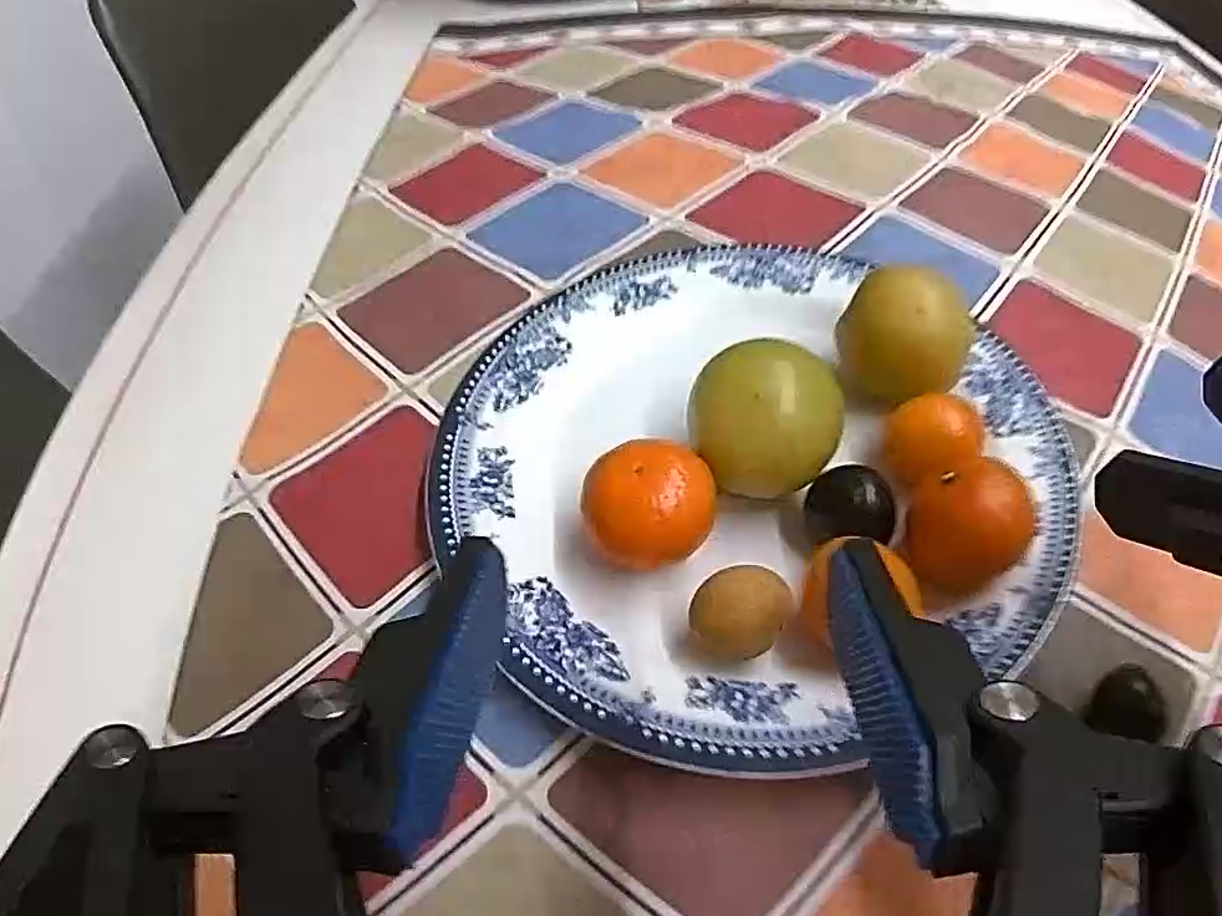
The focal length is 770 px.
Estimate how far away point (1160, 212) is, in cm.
37.6
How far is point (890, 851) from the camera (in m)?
0.16
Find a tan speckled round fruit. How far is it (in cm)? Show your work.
Position in the image: (739, 607)
Edges: (711, 654), (765, 568)
Apparent span = sqrt((765 - 711)**2 + (654 - 568)**2) = 102 px
True span ~ 2.8 cm
Distance = focal length * true span / apparent span = 770 * 2.8 / 102 = 21.1 cm
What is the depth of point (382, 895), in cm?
15.6
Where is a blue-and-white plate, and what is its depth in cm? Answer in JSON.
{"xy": [601, 361], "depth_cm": 29.0}
